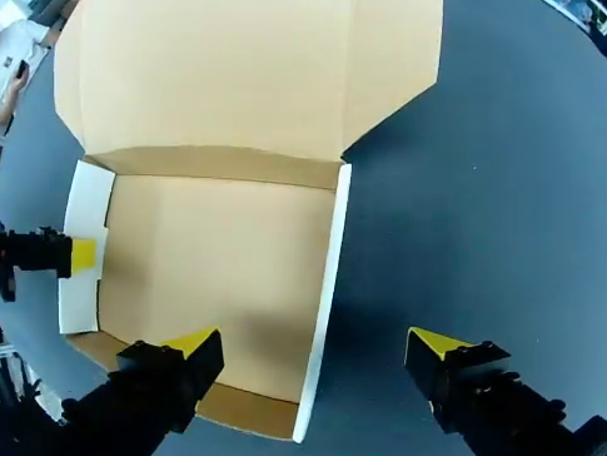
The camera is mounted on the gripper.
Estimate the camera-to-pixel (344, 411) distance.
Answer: About 0.137 meters.
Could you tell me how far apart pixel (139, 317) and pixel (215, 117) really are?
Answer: About 0.150 meters.
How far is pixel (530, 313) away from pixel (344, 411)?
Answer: About 0.148 meters.
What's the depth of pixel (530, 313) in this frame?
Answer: About 0.130 meters.
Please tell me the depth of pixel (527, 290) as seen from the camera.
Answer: About 0.133 meters.
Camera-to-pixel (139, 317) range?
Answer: About 0.160 meters.
